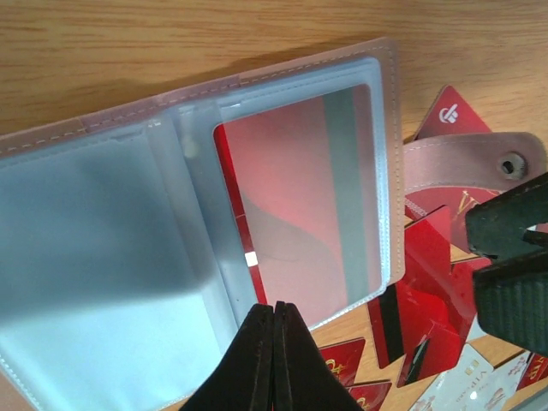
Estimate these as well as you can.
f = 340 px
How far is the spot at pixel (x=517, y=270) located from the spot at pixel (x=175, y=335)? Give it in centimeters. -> My estimate is 10 centimeters.
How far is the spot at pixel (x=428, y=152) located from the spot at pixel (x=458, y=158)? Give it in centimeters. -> My estimate is 1 centimeter.
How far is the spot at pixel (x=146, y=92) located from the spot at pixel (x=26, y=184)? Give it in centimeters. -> My estimate is 4 centimeters.
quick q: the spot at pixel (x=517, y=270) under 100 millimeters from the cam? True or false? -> True.
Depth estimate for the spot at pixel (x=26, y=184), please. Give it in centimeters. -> Roughly 8 centimeters from the viewpoint.
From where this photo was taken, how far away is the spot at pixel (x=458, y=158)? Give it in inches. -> 5 inches from the camera.
